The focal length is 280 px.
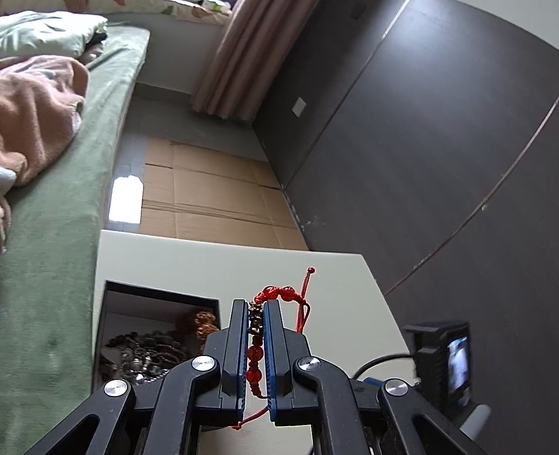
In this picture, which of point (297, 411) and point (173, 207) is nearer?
point (297, 411)

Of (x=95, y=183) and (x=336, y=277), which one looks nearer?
(x=95, y=183)

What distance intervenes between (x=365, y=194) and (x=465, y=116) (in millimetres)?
457

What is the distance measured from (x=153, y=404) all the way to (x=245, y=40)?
5.285ft

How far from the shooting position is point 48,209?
0.262m

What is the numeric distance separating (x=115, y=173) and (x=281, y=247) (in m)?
0.732

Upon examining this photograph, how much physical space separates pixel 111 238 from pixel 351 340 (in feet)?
1.125

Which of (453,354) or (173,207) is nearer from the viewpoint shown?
(453,354)

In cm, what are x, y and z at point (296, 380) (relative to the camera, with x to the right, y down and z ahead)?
(0.6, 4.5, 7.5)

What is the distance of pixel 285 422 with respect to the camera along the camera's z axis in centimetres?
6.6

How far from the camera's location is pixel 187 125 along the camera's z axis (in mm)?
1466

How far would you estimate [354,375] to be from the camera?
1.073 ft

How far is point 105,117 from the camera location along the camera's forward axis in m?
0.454

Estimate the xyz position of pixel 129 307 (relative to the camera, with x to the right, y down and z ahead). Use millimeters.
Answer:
(-137, 74, 227)

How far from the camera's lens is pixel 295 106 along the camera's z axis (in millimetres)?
1423

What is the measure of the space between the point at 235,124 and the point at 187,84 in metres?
0.416

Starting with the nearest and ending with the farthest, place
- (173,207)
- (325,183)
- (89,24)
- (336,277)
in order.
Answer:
(336,277), (89,24), (173,207), (325,183)

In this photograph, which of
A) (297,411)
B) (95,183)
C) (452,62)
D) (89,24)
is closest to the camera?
(297,411)

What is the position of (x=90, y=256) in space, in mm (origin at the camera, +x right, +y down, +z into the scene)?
(-210, 32, 265)

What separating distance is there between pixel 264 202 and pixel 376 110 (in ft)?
2.095

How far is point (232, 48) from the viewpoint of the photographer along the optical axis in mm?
1297

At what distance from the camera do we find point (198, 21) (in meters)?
1.231

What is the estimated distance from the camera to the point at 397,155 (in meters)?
0.873
